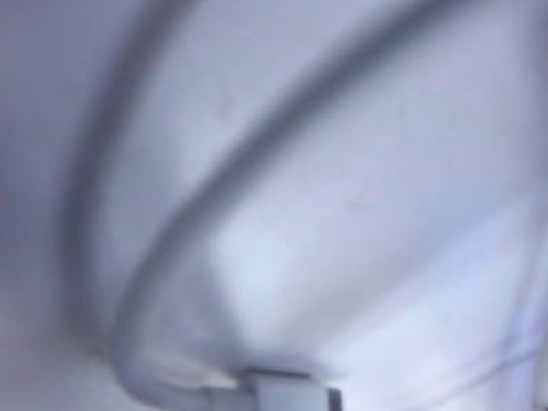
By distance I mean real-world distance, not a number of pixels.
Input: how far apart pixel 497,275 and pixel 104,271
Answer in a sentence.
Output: From pixel 497,275 to pixel 104,271 it is 6.9 cm.
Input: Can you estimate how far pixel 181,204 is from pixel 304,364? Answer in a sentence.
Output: The straight-line distance between pixel 304,364 and pixel 181,204 is 5.1 cm.
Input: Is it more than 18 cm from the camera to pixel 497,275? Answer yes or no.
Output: no
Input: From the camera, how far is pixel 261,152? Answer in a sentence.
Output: In camera coordinates, pixel 261,152 has a depth of 6.7 cm.
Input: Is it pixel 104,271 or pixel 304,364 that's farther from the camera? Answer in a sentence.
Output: As for pixel 104,271 and pixel 304,364, the farther away is pixel 304,364.
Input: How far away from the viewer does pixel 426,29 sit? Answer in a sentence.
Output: From where the picture was taken, pixel 426,29 is about 6.2 cm away.
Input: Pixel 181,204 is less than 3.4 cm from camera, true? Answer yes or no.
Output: no
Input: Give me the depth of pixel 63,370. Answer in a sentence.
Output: The depth at pixel 63,370 is 8.5 cm.
